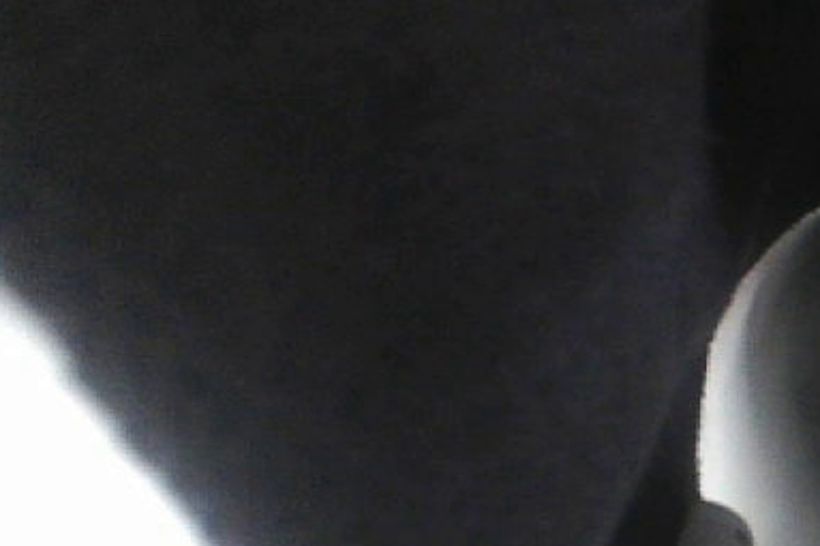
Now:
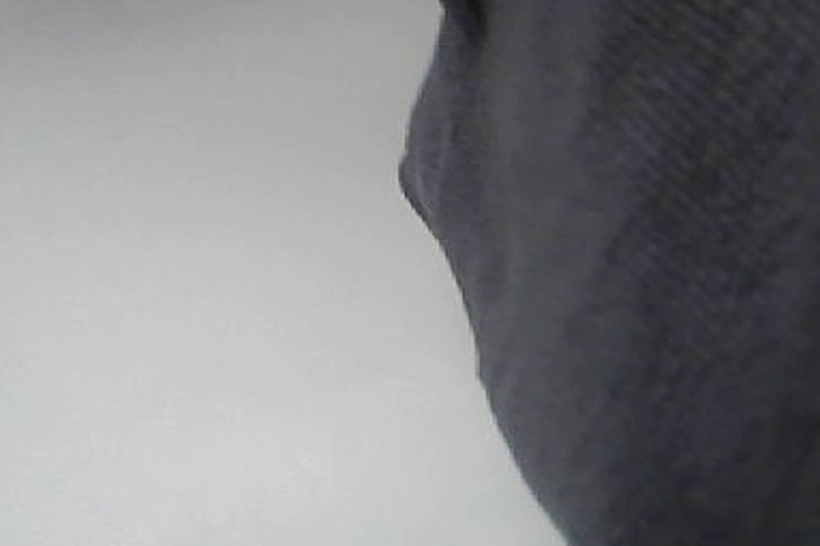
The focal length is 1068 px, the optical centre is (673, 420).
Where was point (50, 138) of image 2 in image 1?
out of view
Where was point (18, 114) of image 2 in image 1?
out of view
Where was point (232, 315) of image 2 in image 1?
out of view
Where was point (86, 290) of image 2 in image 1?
out of view
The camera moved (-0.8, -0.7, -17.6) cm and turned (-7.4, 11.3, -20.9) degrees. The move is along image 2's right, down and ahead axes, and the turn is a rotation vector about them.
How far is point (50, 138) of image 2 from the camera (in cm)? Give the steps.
Same point in image 1: out of view, so can't triangulate
Estimated depth: about 30.5 cm
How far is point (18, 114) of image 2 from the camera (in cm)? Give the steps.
Same point in image 1: out of view, so can't triangulate
Estimated depth: about 30.4 cm
